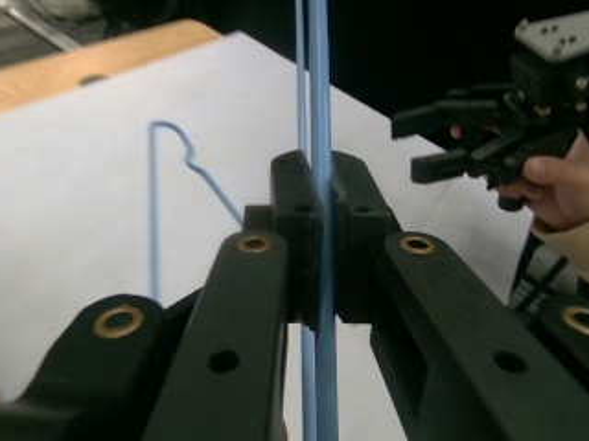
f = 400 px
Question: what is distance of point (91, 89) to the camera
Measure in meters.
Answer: 0.439 m

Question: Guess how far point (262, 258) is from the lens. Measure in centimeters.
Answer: 7.6 cm

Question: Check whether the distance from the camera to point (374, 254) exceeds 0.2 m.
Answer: nope

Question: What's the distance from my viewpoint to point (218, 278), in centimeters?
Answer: 7.0 cm

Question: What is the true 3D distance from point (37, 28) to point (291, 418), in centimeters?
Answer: 193.2 cm

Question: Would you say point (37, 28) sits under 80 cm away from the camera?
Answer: nope

